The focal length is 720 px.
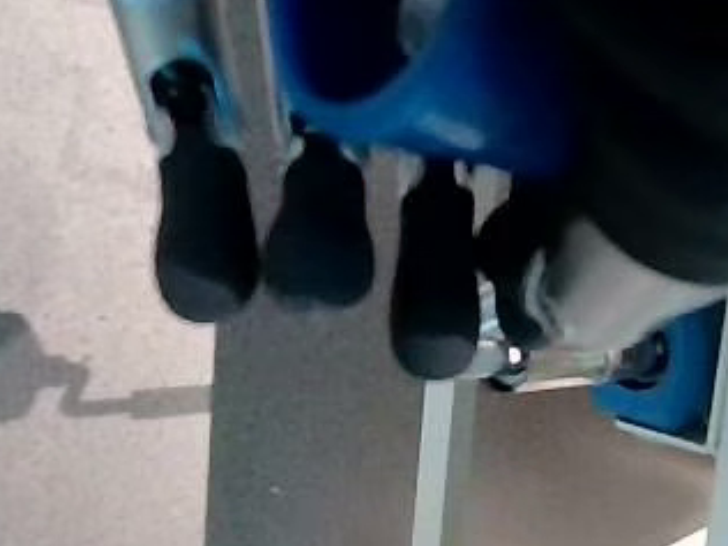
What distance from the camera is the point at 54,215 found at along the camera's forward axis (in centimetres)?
53.7

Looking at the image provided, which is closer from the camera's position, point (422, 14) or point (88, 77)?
point (422, 14)

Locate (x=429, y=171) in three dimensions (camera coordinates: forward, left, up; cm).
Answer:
(14.3, -1.3, 1.9)

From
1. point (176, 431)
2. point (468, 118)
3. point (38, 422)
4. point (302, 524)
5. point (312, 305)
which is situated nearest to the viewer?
point (468, 118)

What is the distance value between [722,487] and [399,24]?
0.24m

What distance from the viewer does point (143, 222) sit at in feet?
1.90

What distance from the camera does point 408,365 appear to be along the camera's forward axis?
0.421 feet

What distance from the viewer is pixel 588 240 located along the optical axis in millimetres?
93

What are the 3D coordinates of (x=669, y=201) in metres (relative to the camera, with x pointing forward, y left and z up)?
(0.077, -0.033, 0.008)

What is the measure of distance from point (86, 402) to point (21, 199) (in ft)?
0.49

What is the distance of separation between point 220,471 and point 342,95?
22.41 inches

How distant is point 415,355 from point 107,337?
18.79 inches

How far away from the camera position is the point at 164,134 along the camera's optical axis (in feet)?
0.42

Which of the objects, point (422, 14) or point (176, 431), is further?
point (176, 431)

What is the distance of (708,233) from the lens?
0.256ft

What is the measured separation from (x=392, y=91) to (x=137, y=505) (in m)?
0.56

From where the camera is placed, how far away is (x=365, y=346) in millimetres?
711

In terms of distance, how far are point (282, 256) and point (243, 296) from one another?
1.8 centimetres

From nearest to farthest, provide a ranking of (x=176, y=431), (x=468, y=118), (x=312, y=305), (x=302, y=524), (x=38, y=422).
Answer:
(x=468, y=118)
(x=312, y=305)
(x=38, y=422)
(x=176, y=431)
(x=302, y=524)

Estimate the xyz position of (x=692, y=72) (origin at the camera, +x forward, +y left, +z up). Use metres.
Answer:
(0.064, -0.028, 0.017)

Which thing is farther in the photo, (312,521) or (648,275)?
(312,521)

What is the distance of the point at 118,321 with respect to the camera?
0.56 m

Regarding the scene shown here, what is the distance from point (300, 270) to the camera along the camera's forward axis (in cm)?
13.7
